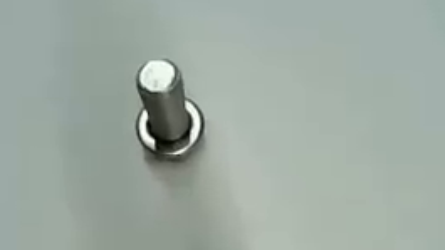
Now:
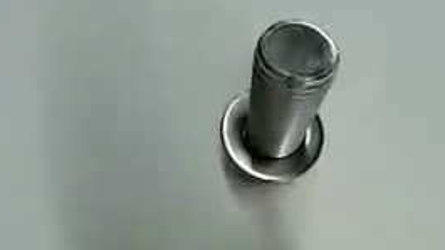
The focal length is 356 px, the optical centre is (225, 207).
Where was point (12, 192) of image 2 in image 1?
[5, 174]
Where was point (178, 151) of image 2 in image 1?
[114, 142]
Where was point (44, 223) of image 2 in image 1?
[27, 194]
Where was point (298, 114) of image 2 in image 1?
[168, 111]
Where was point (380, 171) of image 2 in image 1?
[253, 147]
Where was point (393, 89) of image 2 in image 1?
[269, 88]
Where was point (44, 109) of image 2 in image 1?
[26, 118]
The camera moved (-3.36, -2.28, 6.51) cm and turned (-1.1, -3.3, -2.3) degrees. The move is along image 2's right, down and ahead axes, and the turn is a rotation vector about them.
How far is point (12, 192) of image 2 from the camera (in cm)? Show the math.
Match in image 1: (5, 174)
Lens distortion: too large to triangulate
Depth by eye ≈ 13.3 cm
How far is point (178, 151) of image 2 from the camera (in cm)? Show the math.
Match in image 1: (114, 142)
Lens distortion: too large to triangulate
Depth by eye ≈ 13.6 cm
